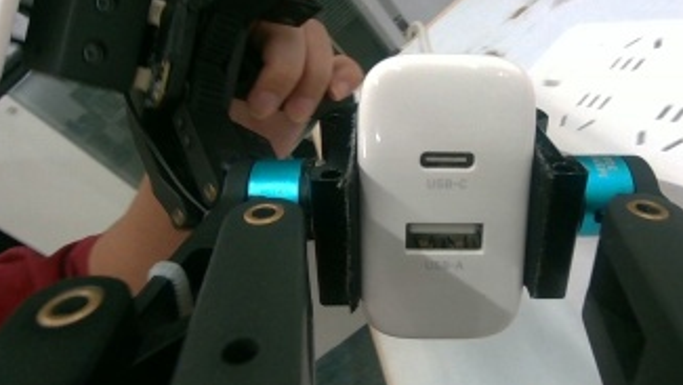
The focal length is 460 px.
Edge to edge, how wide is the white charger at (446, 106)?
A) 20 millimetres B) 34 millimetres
B
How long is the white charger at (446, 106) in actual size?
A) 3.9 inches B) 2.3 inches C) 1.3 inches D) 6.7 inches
B
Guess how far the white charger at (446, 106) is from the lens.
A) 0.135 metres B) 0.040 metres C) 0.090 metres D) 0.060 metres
C
